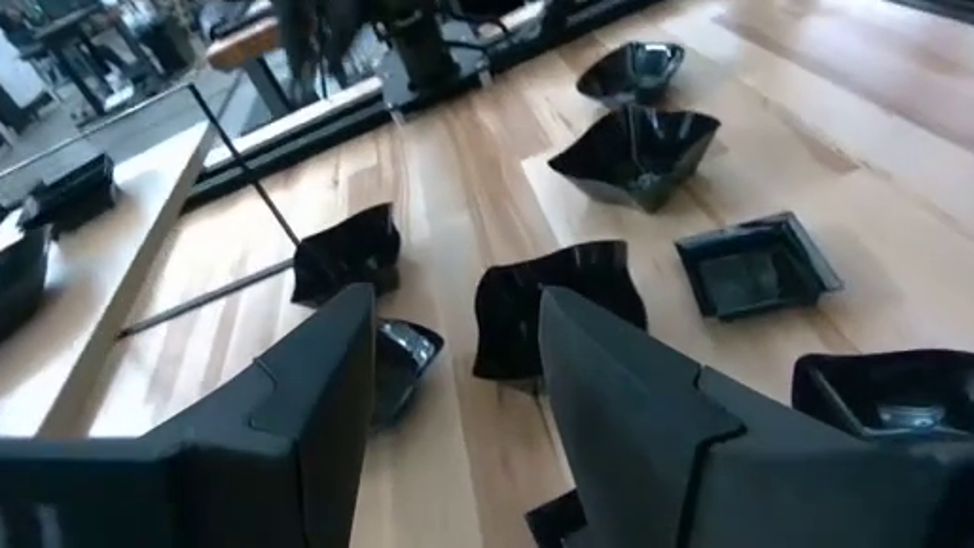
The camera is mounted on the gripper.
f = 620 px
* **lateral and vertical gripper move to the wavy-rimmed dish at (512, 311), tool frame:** right: 49 mm; down: 126 mm
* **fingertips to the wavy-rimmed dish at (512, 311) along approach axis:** 229 mm
